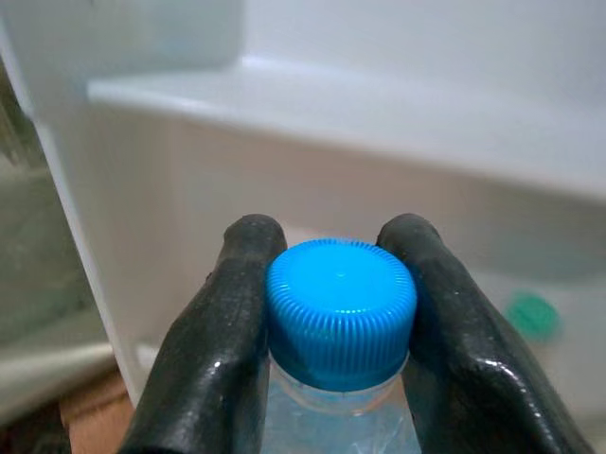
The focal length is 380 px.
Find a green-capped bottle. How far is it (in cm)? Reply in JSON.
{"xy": [533, 317], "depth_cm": 22.4}
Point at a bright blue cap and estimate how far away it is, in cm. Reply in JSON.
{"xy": [341, 311], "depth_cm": 6.4}
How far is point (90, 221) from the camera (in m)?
0.22
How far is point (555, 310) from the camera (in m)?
0.22
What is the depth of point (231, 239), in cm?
8.5
